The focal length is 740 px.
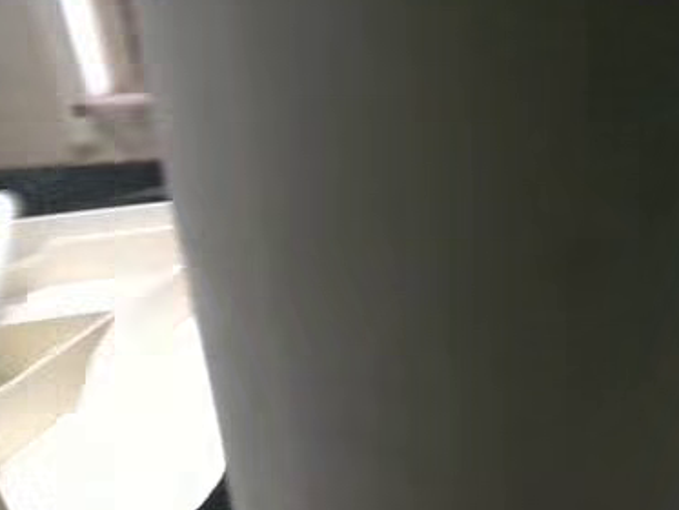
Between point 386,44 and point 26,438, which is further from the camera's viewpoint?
point 26,438

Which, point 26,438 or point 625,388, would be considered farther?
point 26,438

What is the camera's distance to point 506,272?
1.88 inches

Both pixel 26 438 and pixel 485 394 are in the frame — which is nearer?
pixel 485 394

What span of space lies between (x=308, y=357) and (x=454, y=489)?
0.015m

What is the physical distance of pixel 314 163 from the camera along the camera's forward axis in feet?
0.165

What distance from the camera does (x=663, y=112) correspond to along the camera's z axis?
4.5cm

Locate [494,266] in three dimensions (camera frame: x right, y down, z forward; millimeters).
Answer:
(10, 1, 48)

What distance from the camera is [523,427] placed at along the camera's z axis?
0.165 ft

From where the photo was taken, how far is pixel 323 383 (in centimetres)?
5.5

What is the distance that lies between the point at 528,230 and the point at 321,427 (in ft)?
0.073

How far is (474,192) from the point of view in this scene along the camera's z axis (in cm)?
4.7

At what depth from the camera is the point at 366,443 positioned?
2.16 inches

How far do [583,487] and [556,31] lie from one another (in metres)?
0.031

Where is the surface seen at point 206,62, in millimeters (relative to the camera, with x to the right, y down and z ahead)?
(-9, -13, 53)

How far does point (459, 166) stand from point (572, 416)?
0.019 m

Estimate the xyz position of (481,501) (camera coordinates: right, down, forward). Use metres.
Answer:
(0.011, 0.018, 0.053)

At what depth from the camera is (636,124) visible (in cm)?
4.5

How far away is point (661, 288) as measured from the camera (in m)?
0.046
